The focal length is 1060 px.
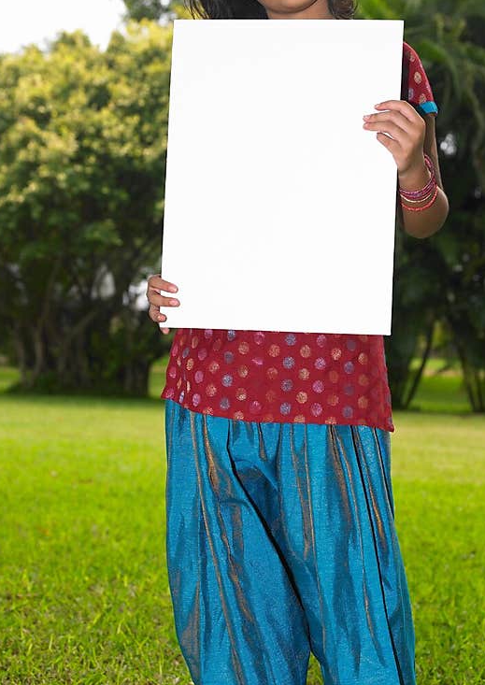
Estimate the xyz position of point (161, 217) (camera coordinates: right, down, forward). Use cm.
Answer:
(-113, -174, 1486)

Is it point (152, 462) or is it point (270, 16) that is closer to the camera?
point (270, 16)

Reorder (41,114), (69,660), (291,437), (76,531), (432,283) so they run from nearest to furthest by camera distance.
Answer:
(291,437) → (69,660) → (76,531) → (432,283) → (41,114)

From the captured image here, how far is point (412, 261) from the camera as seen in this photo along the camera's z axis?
1274cm

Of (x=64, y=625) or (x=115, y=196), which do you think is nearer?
(x=64, y=625)

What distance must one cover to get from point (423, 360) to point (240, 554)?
1216 centimetres

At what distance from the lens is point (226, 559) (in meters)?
1.91

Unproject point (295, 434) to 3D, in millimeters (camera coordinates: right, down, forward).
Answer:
(94, 162, 1871)

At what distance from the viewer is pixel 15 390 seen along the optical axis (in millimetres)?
16418

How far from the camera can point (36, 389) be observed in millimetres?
16249

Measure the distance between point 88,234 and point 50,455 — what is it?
6.90 meters

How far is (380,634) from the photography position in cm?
185

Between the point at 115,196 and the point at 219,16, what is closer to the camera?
the point at 219,16

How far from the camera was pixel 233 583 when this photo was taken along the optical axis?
1907 mm

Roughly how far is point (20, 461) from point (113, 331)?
399 inches

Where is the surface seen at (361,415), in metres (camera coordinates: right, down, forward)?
(0.21, 0.13, 1.87)

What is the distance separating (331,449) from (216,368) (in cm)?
25

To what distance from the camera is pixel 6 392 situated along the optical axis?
16.2 metres

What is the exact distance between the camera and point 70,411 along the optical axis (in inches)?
470

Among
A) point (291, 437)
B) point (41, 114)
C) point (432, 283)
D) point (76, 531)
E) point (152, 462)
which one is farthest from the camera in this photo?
point (41, 114)

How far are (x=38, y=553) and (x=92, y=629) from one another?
111 centimetres

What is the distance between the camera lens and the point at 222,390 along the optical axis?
6.20 feet

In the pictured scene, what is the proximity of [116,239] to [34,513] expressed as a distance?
915 centimetres
